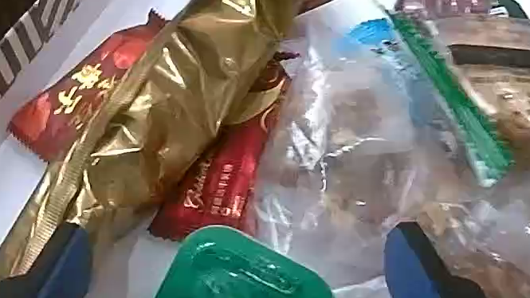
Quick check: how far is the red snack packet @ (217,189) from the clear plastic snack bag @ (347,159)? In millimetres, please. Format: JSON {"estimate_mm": 48}
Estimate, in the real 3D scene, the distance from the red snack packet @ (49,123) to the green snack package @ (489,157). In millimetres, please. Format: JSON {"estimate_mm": 145}
